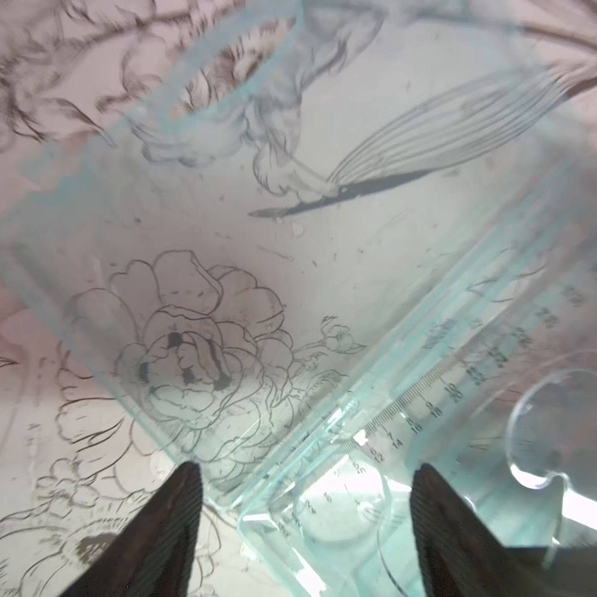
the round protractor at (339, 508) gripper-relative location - 15 mm to the right, 75 mm down and 40 mm forward
